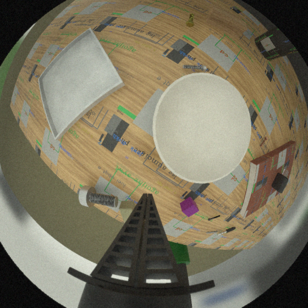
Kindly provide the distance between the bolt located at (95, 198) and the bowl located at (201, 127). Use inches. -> 7.7
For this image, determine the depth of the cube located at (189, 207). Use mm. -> 159
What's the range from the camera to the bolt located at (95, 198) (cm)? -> 15.5
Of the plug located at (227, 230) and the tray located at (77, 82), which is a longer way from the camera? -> plug
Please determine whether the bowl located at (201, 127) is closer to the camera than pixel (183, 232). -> Yes.
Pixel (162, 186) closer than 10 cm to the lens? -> No.
